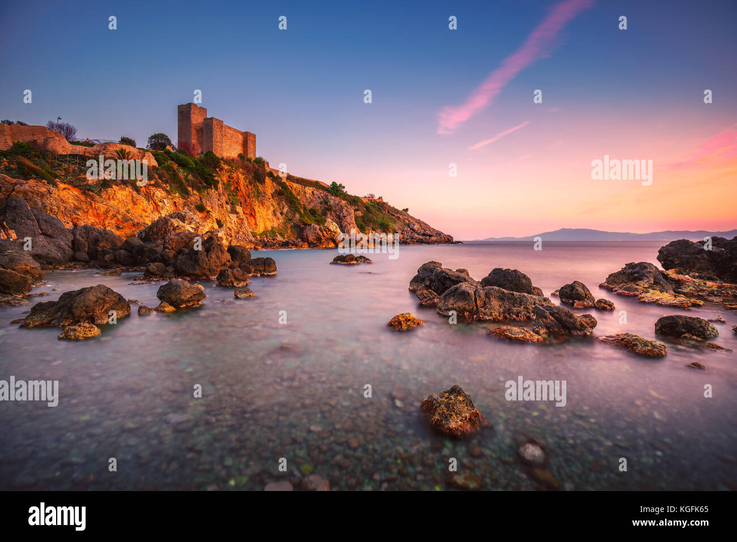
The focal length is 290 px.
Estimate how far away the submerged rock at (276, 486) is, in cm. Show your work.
Edges: (264, 487), (293, 487)
Physical size: about 29.6 cm
Size in the image = 293 - 264 = 29 px
Depth = focal length * physical size / size in the image = 290 * 29.6 / 29 = 296.0 cm
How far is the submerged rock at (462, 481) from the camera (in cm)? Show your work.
Edges: (448, 480), (481, 482)
Physical size: about 35.9 cm
Size in the image = sqrt((481 - 448)^2 + (482 - 480)^2) = 33 px
Depth = focal length * physical size / size in the image = 290 * 35.9 / 33 = 315.5 cm
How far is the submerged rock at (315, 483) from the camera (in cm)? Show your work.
Edges: (300, 483), (330, 484)
Physical size: about 31.6 cm
Size in the image = sqrt((330 - 300)^2 + (484 - 483)^2) = 30 px
Depth = focal length * physical size / size in the image = 290 * 31.6 / 30 = 305.5 cm
